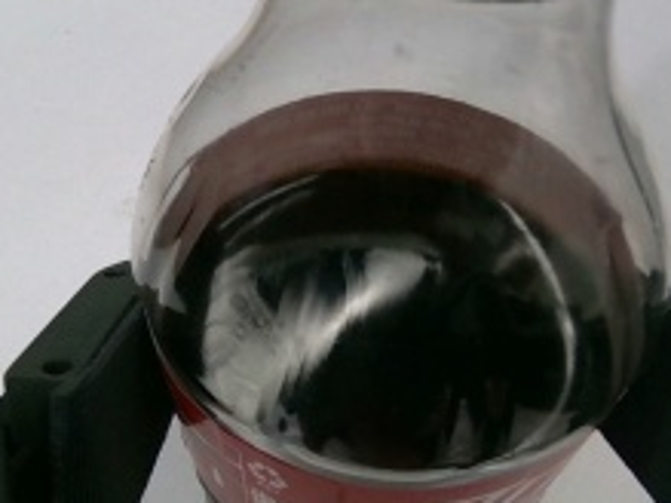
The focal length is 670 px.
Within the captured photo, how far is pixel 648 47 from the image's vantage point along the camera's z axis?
335mm

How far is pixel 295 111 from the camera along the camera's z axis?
68mm

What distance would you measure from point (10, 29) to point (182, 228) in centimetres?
30.2

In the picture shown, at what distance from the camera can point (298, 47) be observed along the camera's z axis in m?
0.065

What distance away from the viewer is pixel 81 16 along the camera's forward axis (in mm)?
331

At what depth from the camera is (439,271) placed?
0.215 feet

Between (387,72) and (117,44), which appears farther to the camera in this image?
(117,44)

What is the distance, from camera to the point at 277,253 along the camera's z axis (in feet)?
0.227

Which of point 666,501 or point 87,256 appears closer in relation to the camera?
point 666,501

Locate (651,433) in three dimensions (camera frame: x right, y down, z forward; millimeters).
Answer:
(45, 26, 92)

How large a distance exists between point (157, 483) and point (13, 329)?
7.7 centimetres

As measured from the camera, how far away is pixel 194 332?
7.4cm

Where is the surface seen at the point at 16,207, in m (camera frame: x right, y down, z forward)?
(-0.123, -0.017, 0.256)

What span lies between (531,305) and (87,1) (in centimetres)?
33.4

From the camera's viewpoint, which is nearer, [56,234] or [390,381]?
[390,381]

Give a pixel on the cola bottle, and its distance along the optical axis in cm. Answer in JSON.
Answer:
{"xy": [393, 308], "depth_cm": 6.6}

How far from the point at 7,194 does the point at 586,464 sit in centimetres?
23.2

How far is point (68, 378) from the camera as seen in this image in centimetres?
7.3
